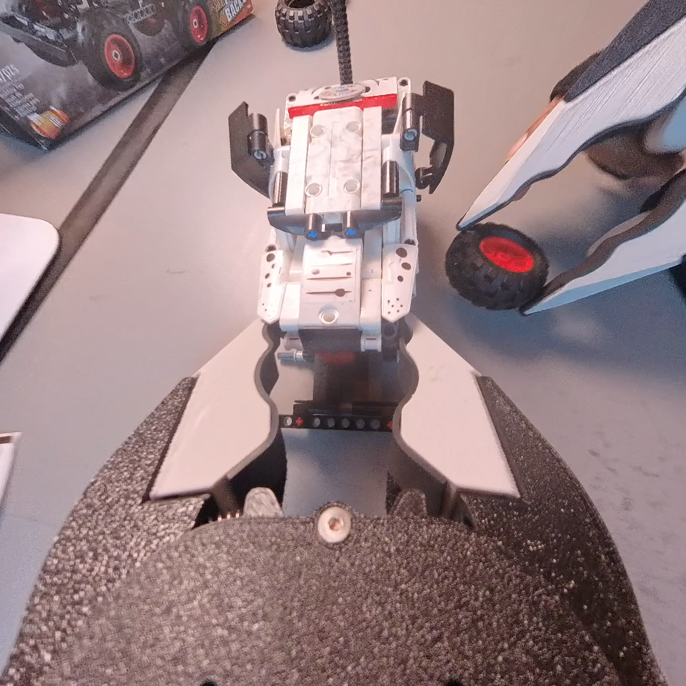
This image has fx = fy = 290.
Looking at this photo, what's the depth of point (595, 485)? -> That's 156mm.
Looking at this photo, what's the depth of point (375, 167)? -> That's 119mm.
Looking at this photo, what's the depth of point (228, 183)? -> That's 242mm.
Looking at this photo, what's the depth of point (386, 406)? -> That's 149mm.
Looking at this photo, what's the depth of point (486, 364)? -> That's 181mm.
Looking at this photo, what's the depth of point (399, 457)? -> That's 73mm.
